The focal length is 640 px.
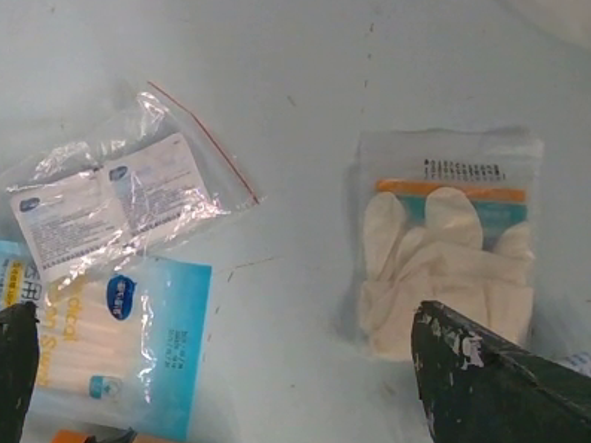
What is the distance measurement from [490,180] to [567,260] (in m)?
0.059

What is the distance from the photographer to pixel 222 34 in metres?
0.357

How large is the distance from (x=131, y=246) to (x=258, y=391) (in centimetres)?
10.4

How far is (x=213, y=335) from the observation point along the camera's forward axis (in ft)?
1.129

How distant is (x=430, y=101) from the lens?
35.9cm

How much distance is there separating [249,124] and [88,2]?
0.380 feet

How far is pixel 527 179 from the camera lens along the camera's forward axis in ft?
1.169

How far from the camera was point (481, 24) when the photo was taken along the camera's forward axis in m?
0.363

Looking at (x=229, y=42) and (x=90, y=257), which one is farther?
(x=229, y=42)

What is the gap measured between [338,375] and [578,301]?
13.3 centimetres

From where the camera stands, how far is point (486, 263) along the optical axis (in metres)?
0.347

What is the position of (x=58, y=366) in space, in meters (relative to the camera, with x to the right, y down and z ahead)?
(-0.127, 0.077, 0.329)

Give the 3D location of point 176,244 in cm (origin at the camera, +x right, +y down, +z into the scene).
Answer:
(-6.5, 1.3, 34.3)

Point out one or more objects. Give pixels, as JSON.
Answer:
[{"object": "blue swab pack", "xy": [46, 314]}, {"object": "clear zip bag", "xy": [115, 183]}]

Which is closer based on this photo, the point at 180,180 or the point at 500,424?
the point at 500,424

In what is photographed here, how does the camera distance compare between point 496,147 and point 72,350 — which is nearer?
point 72,350

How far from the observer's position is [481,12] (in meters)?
0.364

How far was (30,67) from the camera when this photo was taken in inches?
13.82
